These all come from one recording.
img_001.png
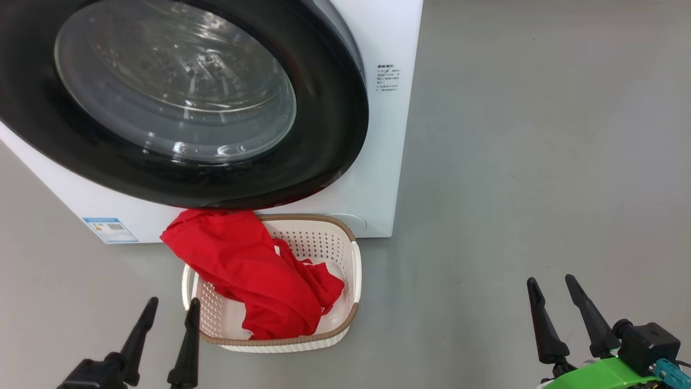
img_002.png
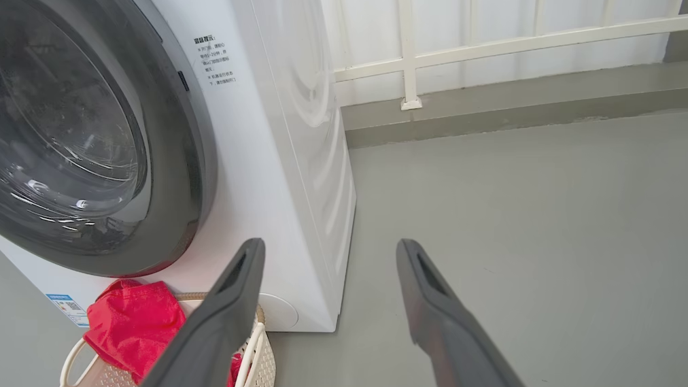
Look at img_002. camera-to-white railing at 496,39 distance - 1145 millimeters
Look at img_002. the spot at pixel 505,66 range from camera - 1257 millimeters
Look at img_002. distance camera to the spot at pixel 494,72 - 1270 millimeters
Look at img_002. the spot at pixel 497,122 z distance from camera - 1138 millimeters
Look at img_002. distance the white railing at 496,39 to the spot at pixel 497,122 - 284 millimeters
